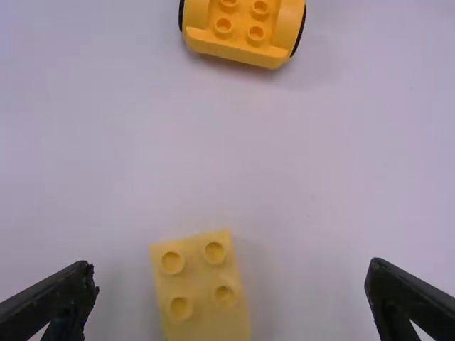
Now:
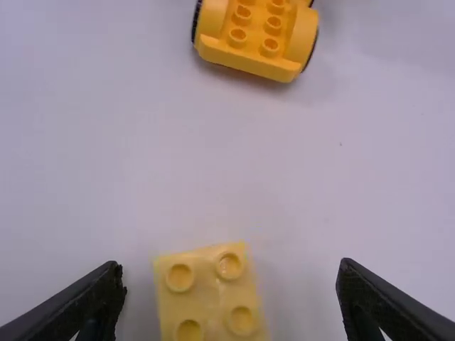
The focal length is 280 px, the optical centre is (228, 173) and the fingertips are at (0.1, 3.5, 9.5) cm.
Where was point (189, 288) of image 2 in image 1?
[180, 271]
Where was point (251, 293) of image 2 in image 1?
[233, 275]
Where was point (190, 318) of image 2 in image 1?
[181, 296]
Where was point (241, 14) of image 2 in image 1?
[226, 1]
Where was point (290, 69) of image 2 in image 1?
[277, 56]
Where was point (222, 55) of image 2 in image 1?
[210, 46]
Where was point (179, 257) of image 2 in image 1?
[171, 246]
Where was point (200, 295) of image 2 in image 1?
[189, 278]
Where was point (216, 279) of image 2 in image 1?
[203, 264]
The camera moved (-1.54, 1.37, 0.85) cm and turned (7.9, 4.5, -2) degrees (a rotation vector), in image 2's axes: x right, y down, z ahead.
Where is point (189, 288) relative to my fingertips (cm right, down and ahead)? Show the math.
Match in image 1: (180, 271)
Lens distortion: small
Corrected for the turn = (180, 271) rotated by (-7.9, -4.5, 2) degrees = (149, 317)
Parallax in x = 149 - 189 = -40 px
Pixels from centre = 149 - 228 = -79 px
Depth = (focal length * move right - pixels from centre * move ahead) / parallax = (280 * (-1.54) - (-79) * 0.85) / (-40) = (-431.2 - (-67.15)) / (-40) = -364.05 / (-40) = 9.1 cm
Right of the camera = (x - centre x) * depth / focal length = (189 - 228) * 9.1 / 280 = -1.3 cm
Down from the camera = (y - centre y) * depth / focal length = (288 - 173) * 9.1 / 280 = 3.7 cm
Offset = (right, down, depth) - fingertips = (-1.3, 3.7, 9.1) - (0.1, 3.5, 9.5) = (-1.4, 0.2, -0.4) cm
Between the fingers? yes
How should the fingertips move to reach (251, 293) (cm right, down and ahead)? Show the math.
Match in image 1: (233, 275)
Lens distortion: small
Corrected for the turn = (233, 275) rotated by (-7.9, -4.5, 2) degrees = (206, 321)
Parallax in x = 206 - 251 = -45 px
Pixels from centre = 206 - 228 = -22 px
Depth = (focal length * move right - pixels from centre * move ahead) / parallax = (280 * (-1.54) - (-22) * 0.85) / (-45) = (-431.2 - (-18.7)) / (-45) = -412.5 / (-45) = 9.2 cm
Right of the camera = (x - centre x) * depth / focal length = (251 - 228) * 9.2 / 280 = 0.8 cm
Down from the camera = (y - centre y) * depth / focal length = (293 - 173) * 9.2 / 280 = 3.9 cm
Offset = (right, down, depth) - fingertips = (0.8, 3.9, 9.2) - (0.1, 3.5, 9.5) = (0.7, 0.4, -0.3) cm
Between the fingers? yes
